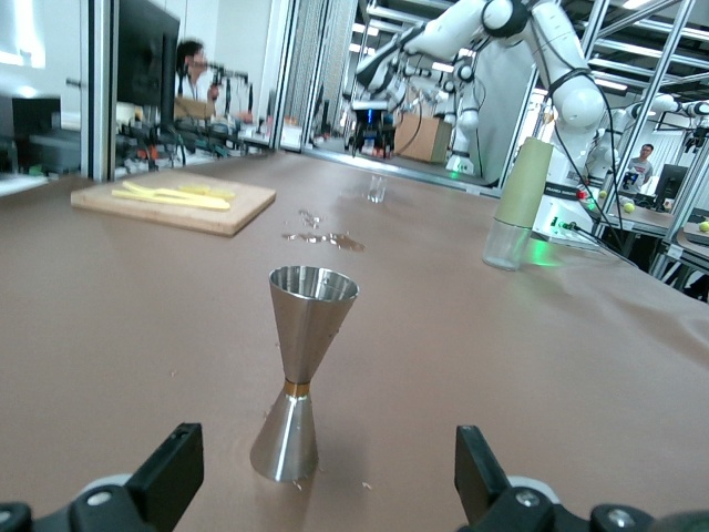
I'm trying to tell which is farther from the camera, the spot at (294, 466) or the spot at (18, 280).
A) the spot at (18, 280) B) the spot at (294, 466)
A) the spot at (18, 280)
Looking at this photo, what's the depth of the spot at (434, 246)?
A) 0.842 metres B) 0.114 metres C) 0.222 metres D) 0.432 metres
A) 0.842 metres
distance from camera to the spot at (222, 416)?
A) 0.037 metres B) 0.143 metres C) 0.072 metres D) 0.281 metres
D) 0.281 metres
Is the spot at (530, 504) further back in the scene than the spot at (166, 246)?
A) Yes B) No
B) No
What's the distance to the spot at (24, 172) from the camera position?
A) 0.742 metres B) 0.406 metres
A) 0.742 metres
